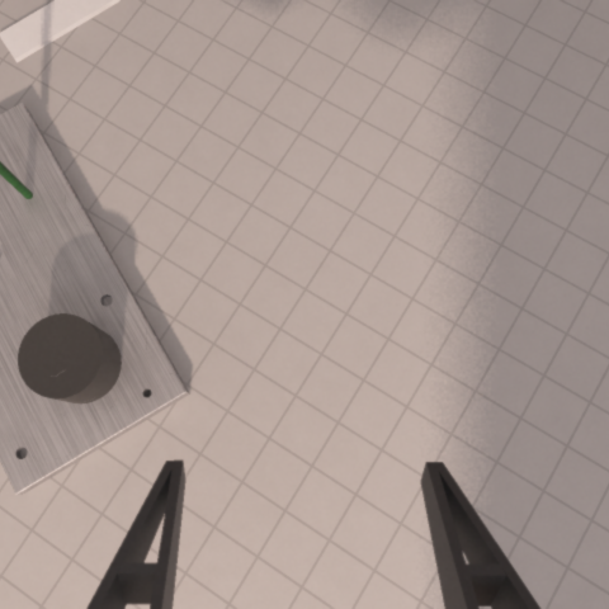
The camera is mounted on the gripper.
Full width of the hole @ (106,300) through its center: 0.6 cm
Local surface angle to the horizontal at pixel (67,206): 0°
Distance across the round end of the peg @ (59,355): 3.5 cm
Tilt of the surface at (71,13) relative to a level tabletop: 0°
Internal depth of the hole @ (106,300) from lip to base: 0.4 cm
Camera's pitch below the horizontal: 77°
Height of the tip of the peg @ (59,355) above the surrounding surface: 2.9 cm
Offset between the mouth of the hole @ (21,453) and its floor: 0.5 cm
